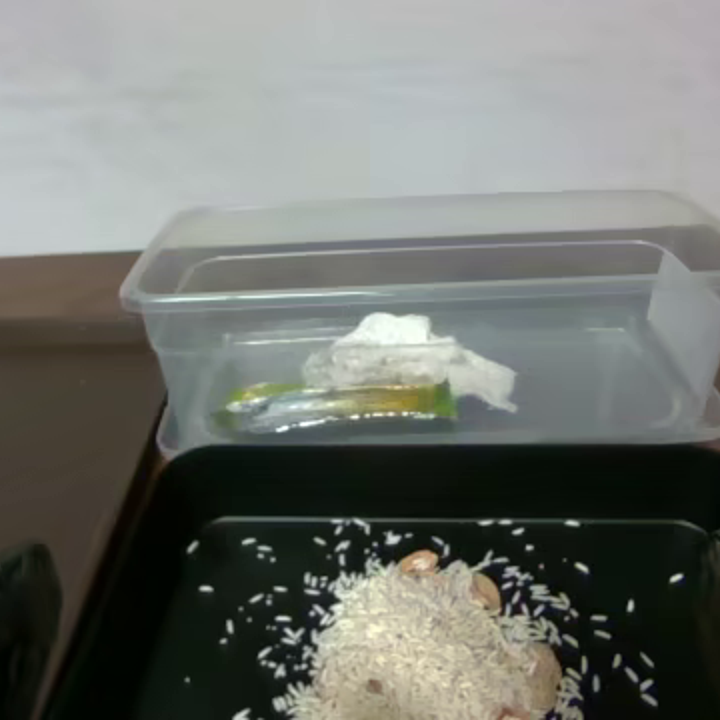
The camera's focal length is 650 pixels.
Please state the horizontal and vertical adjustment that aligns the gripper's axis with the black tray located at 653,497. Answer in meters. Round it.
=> Go 0.14 meters right and 0.12 meters down.
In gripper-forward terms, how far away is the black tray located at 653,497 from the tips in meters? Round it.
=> I'd say 0.18 meters.
